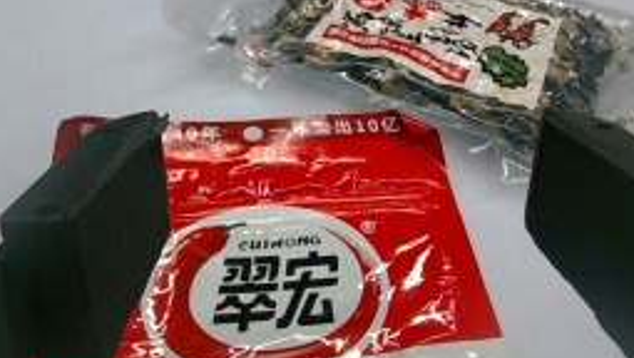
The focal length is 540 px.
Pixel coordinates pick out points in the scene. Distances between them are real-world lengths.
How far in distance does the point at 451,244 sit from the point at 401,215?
0.02 meters

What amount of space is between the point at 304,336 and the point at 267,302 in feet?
0.06

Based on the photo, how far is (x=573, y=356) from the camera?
0.616 feet

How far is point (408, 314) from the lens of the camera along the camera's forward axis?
0.19m

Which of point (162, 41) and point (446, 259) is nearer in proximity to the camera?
point (446, 259)

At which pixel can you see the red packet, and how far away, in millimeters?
[312, 292], 190 millimeters

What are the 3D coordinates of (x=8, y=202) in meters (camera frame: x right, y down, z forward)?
(-0.122, 0.009, 0.211)

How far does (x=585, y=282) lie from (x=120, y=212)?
0.252 feet

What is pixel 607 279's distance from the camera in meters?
0.09

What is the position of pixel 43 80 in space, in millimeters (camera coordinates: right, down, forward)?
(-135, -49, 264)

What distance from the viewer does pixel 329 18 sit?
290mm

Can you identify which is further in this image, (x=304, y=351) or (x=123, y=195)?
(x=304, y=351)

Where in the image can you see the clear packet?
[433, 31]

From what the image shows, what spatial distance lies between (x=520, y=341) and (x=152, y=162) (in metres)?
0.15

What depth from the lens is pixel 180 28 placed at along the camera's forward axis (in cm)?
25.7

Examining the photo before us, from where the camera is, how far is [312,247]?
7.86 inches

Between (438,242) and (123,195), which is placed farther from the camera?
(438,242)

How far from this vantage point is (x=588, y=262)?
0.294 feet

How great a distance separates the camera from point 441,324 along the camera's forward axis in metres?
0.19
